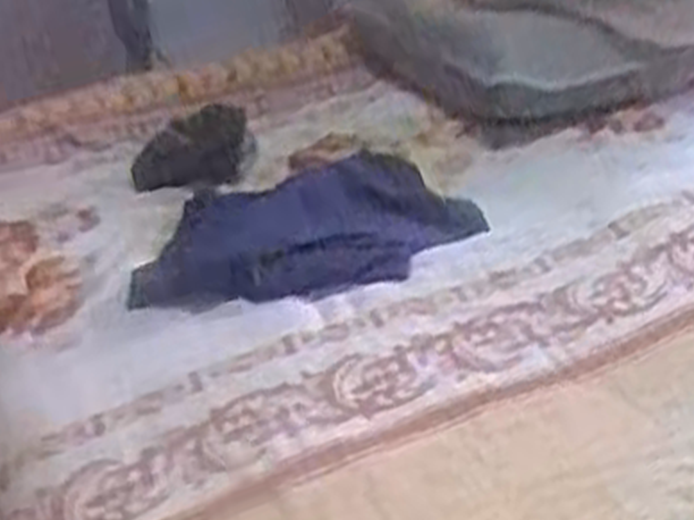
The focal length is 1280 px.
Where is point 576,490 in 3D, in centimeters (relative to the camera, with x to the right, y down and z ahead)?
(14.4, 14.4, 79.5)

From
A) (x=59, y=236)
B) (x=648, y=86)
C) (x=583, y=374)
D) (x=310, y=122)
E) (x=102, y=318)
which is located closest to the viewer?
(x=583, y=374)

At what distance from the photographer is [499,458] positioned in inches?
32.49

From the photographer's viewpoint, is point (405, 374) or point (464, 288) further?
point (464, 288)

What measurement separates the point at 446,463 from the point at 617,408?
12.8 cm

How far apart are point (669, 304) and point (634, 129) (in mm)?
351

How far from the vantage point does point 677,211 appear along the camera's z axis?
1102mm

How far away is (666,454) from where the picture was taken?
0.808m

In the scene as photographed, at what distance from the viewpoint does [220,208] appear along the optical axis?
1149 millimetres

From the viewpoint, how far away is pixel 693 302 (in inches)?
38.69

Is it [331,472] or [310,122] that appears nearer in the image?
[331,472]

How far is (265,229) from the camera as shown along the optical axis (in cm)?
109.8

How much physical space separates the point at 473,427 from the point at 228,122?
0.613 m

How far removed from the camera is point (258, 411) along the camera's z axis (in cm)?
91.4

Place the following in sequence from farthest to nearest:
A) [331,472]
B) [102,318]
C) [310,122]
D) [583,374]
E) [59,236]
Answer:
[310,122] > [59,236] > [102,318] > [583,374] > [331,472]

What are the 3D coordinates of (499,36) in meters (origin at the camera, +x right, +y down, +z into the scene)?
(0.156, -0.229, 1.291)

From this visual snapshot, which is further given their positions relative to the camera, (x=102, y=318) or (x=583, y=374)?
(x=102, y=318)

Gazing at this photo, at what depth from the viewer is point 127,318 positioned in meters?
1.023

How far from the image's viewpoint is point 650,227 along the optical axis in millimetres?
1089

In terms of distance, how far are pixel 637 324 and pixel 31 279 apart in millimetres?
531

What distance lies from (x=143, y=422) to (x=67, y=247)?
0.983 feet

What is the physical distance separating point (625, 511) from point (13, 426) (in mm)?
512

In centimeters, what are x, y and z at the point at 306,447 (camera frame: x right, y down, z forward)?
(-2.7, 12.8, 87.7)
